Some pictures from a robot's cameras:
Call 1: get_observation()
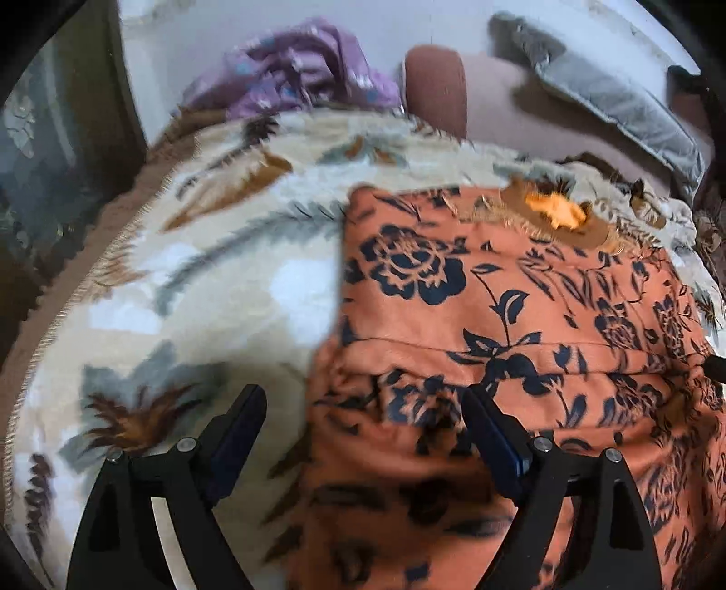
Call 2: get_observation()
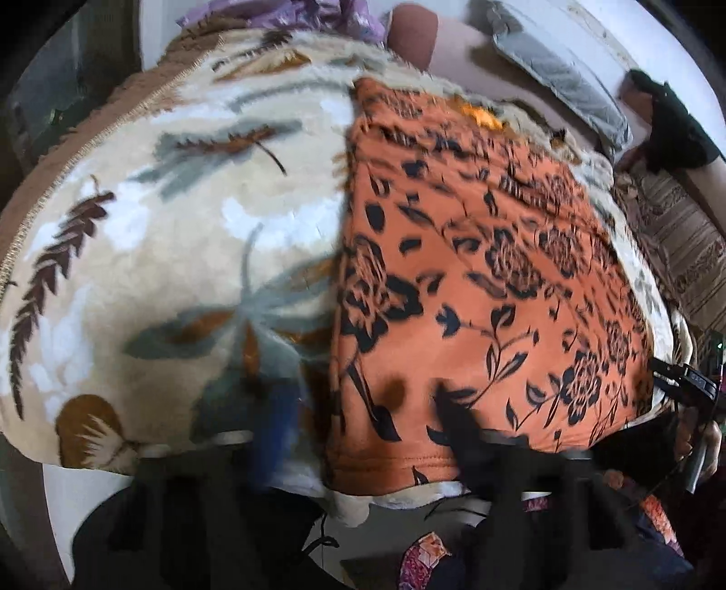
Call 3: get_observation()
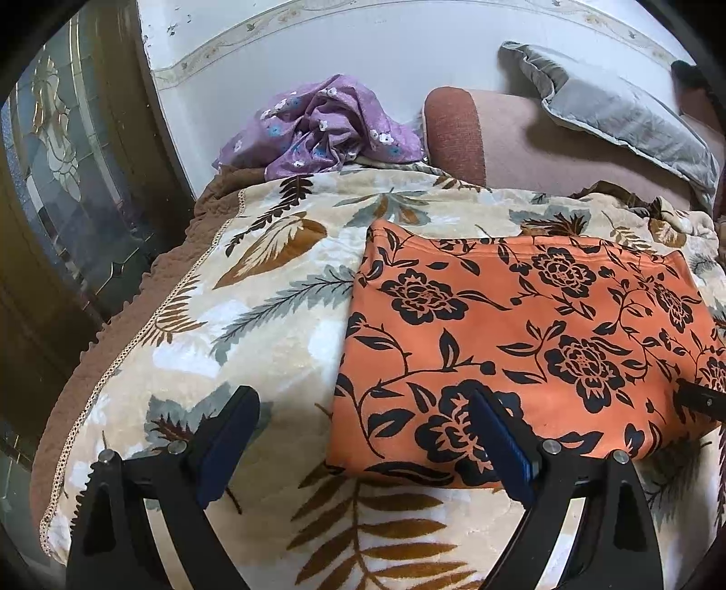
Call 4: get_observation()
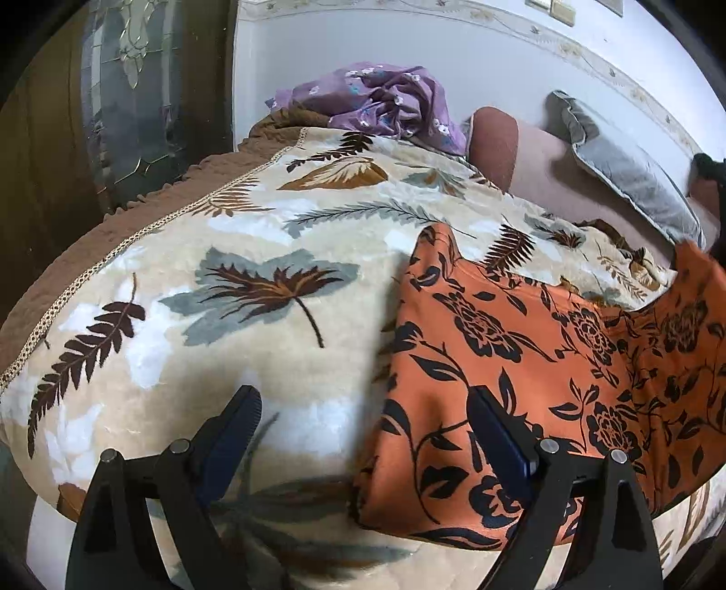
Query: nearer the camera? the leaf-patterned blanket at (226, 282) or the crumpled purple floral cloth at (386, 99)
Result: leaf-patterned blanket
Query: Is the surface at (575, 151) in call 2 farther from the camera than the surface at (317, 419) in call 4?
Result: yes
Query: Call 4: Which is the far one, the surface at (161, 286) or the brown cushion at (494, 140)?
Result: brown cushion at (494, 140)
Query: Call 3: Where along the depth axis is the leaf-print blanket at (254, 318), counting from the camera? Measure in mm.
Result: 273
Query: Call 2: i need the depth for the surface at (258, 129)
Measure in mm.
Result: 203
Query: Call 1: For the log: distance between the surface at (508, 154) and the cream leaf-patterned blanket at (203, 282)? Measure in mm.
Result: 462
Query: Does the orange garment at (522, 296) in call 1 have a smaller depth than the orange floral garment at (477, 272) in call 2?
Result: yes
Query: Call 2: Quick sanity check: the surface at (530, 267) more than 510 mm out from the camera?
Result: no
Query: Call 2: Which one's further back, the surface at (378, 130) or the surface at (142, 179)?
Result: surface at (378, 130)
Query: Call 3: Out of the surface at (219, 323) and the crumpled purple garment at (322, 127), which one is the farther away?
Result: crumpled purple garment at (322, 127)
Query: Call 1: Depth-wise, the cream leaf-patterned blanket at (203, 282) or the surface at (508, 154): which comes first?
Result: cream leaf-patterned blanket at (203, 282)
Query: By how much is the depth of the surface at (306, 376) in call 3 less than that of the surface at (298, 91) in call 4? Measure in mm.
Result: 263
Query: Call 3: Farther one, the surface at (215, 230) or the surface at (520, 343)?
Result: surface at (215, 230)
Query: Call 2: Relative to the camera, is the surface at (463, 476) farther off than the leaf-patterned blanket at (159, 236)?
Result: no
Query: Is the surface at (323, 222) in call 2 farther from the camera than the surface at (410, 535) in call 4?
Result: yes
